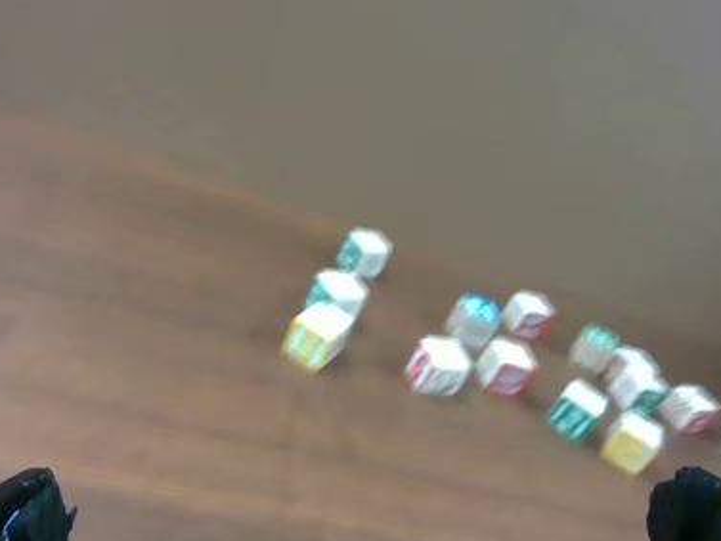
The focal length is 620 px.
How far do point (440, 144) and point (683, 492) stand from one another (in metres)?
0.544

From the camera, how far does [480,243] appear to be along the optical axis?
67.1 centimetres

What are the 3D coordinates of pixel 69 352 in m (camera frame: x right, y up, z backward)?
(-0.157, -0.045, -0.337)

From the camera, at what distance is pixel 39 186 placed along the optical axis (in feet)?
1.522

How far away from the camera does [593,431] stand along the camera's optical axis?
48.2cm

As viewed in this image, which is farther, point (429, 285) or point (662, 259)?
point (662, 259)

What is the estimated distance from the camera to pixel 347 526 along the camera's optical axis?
31.0 cm

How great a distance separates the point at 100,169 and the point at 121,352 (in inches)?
9.16

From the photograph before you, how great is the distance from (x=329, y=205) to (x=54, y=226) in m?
0.273

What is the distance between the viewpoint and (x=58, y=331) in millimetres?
347

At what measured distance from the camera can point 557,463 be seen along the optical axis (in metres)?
0.427

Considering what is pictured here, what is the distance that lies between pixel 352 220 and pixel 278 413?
31.5 cm

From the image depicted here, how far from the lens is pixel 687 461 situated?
0.499 m

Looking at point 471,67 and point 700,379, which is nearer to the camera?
point 471,67

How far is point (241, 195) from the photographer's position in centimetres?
59.3

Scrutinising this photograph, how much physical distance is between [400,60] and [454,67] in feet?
0.166

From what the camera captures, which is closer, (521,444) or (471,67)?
(521,444)

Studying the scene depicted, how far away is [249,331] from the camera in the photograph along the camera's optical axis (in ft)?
1.367

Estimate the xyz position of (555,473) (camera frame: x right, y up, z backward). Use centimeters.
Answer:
(13.3, -13.8, -41.7)

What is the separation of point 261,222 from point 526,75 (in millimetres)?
283

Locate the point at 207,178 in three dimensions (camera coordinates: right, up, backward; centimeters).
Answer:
(-14.5, 8.7, -59.4)

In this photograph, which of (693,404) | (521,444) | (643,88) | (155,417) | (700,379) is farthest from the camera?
(700,379)

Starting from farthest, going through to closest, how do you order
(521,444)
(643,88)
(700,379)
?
(700,379) > (643,88) > (521,444)
